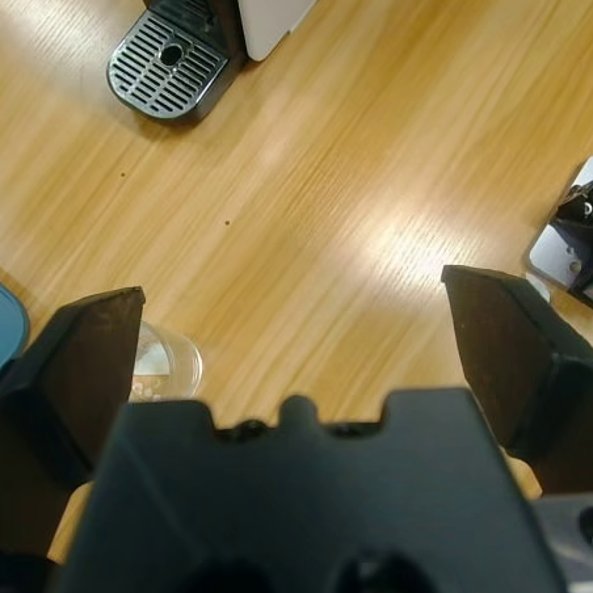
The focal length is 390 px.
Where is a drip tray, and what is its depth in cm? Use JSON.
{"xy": [164, 72], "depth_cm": 30.7}
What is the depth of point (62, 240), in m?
0.32
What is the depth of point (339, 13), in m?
0.34
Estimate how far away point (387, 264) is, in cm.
31.5
